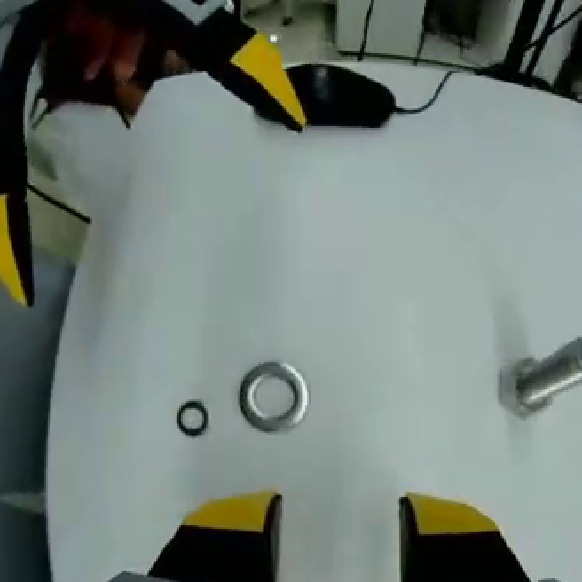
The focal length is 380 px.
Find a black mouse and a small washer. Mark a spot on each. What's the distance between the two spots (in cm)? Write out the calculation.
Black mouse: at (336, 96), depth: about 24.5 cm
Small washer: at (281, 371), depth: about 19.5 cm
Offset in the image plane: about 20.2 cm
Depth offset = 24.5 - 19.5 = 5.0 cm
Distance = sqrt(offset in the image plane^2 + depth offset^2) = sqrt(20.2^2 + 5.0^2) = 20.8 cm
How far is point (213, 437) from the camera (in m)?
0.184
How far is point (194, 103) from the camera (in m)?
0.277
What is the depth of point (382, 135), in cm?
25.8
